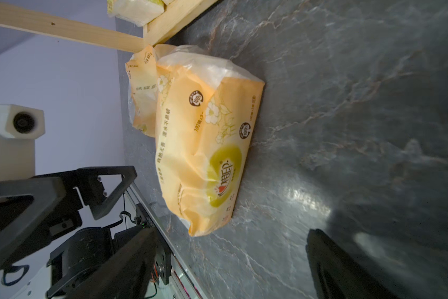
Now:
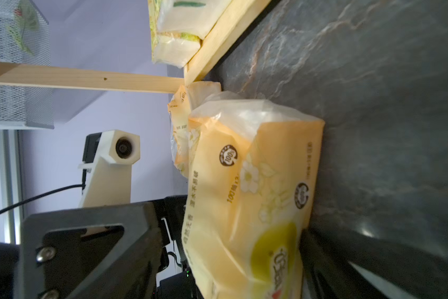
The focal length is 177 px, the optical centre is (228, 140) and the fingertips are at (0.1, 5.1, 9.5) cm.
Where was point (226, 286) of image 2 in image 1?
[189, 185]
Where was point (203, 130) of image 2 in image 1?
[175, 75]
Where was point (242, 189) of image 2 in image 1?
[206, 121]
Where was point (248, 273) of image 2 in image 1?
[204, 176]
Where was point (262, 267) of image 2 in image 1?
[214, 171]
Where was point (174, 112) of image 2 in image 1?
[134, 72]
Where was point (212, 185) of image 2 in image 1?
[182, 120]
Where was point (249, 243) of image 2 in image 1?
[207, 157]
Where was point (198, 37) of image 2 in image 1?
[163, 2]
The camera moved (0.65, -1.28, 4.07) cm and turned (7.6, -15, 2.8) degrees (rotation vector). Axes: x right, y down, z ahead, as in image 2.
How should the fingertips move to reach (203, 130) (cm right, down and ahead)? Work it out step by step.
Match in image 1: (175, 75)
Lens distortion: small, but non-square pixels can throw off triangulation
Depth by eye ≈ 10.2 cm
Right of the camera = (x - centre x) · depth / focal length = (203 - 228) · 10.2 / 177 = -1.4 cm
Down from the camera = (y - centre y) · depth / focal length = (130 - 140) · 10.2 / 177 = -0.6 cm
From the fingertips = (right, down, depth) - fingertips = (-1.4, -0.6, 10.2) - (0.1, 5.1, 9.5) = (-1.5, -5.7, 0.7) cm
Between the fingers? no
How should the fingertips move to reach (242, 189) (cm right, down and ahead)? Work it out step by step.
Match in image 1: (206, 121)
Lens distortion: small, but non-square pixels can throw off triangulation
Depth by eye ≈ 7.7 cm
Right of the camera = (x - centre x) · depth / focal length = (242 - 228) · 7.7 / 177 = 0.6 cm
Down from the camera = (y - centre y) · depth / focal length = (189 - 140) · 7.7 / 177 = 2.1 cm
From the fingertips = (right, down, depth) - fingertips = (0.6, 2.1, 7.7) - (0.1, 5.1, 9.5) = (0.5, -3.0, -1.8) cm
Between the fingers? no
